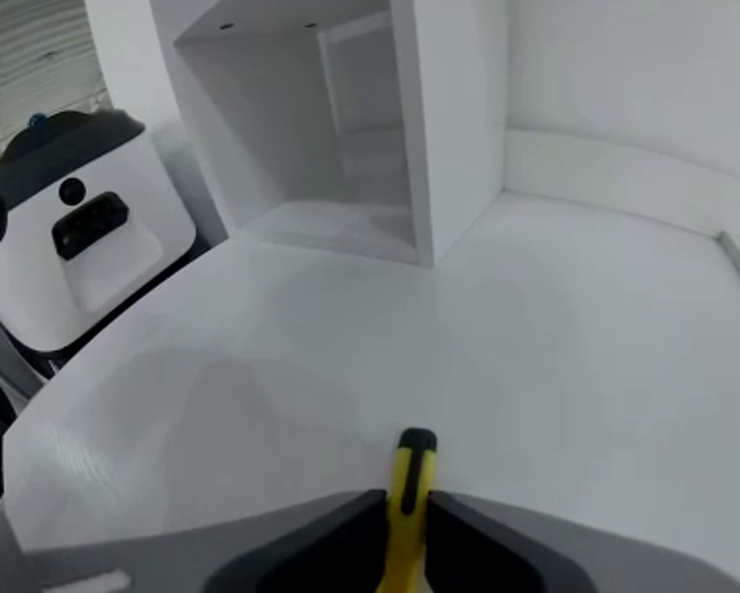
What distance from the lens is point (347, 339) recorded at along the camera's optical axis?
18.9cm

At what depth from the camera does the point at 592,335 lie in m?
0.152

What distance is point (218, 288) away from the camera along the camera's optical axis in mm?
285

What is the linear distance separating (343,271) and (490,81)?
0.237 m

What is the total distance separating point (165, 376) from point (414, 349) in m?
0.183

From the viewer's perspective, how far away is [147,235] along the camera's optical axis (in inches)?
24.04

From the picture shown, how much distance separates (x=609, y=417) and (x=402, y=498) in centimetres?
10.8

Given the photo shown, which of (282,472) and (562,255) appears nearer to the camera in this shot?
(282,472)

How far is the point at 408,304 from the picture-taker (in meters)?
0.207

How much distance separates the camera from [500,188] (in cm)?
36.2

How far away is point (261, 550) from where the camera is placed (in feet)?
0.164

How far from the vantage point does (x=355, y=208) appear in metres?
0.355

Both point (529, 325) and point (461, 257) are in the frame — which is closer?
point (529, 325)

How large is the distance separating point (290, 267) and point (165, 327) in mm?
130

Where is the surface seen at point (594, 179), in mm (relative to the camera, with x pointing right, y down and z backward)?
(264, -154, -294)

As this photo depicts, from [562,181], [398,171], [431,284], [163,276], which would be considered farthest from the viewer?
[163,276]

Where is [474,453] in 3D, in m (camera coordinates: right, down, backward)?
(0.045, 0.068, -0.112)
